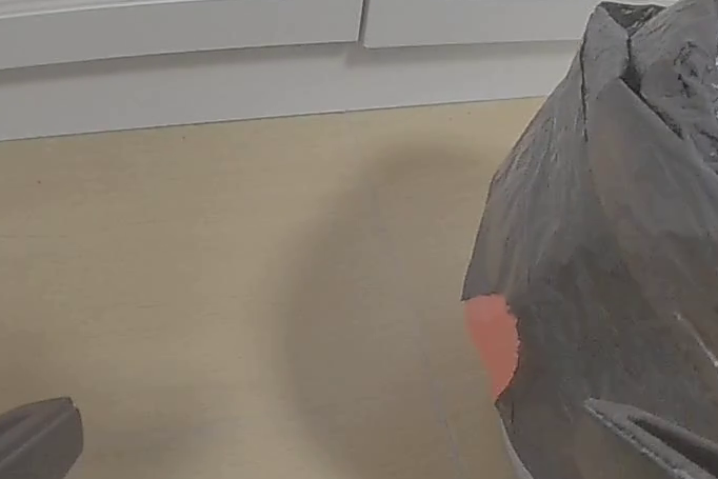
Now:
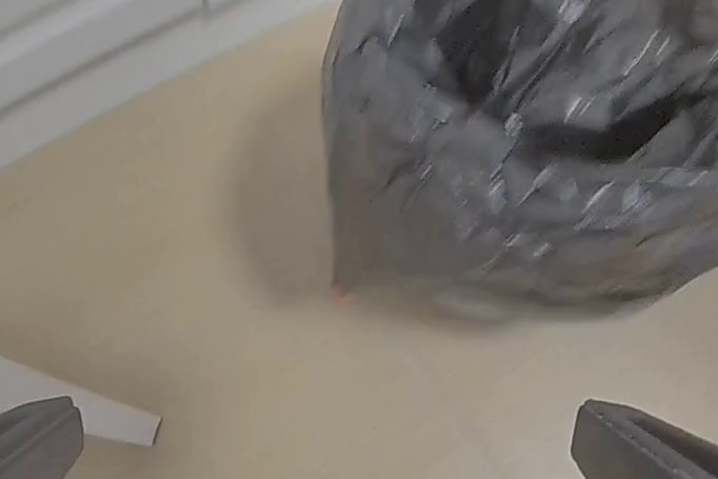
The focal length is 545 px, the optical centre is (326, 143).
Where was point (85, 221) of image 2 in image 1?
[116, 240]
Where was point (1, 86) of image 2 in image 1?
[87, 39]
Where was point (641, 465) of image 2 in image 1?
on the gripper
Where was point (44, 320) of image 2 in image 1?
[13, 338]
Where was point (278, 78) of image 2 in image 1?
[406, 163]
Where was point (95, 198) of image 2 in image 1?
[138, 218]
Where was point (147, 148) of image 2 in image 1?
[224, 186]
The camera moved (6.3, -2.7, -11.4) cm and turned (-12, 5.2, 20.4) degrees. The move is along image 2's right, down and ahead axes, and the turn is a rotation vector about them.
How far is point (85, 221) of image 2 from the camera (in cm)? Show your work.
Match in image 1: (116, 240)
Lens distortion: too large to triangulate
Estimated depth ≈ 50.0 cm
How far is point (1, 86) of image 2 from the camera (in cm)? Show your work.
Match in image 1: (87, 39)
Lens distortion: too large to triangulate
Estimated depth ≈ 45.6 cm
